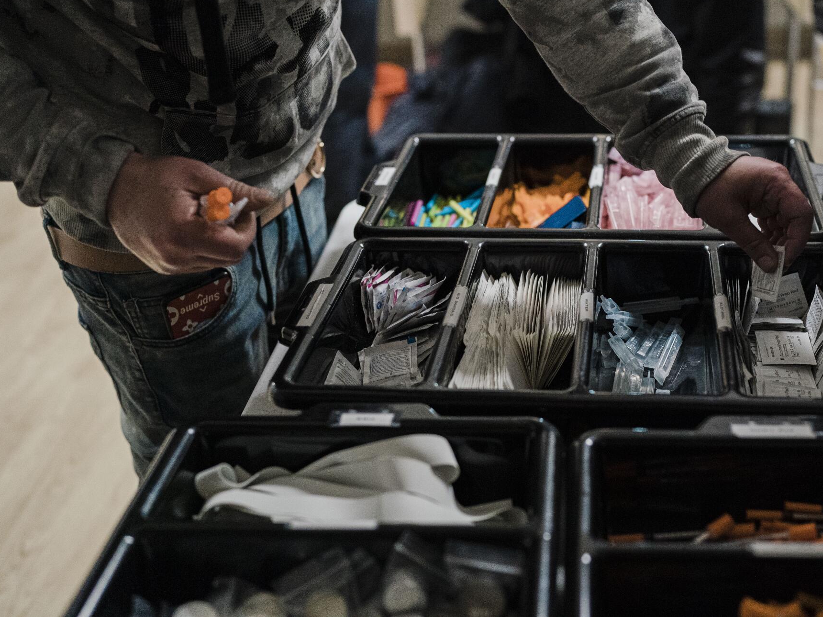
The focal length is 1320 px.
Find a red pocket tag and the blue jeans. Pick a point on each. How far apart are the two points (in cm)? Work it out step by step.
Red pocket tag: at (197, 306), depth ≈ 128.9 cm
Blue jeans: at (209, 348), depth ≈ 131.0 cm
Difference across the image ≈ 4.3 cm
Depth difference = 131.0 − 128.9 = 2.1 cm
Total distance = √(difference across the image² + depth difference²) = √(4.3² + 2.1²) = 4.8 cm
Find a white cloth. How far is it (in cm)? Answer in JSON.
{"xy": [353, 489], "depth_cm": 102.8}
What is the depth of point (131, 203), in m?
1.08
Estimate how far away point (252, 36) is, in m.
1.17
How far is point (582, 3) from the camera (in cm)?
119.9
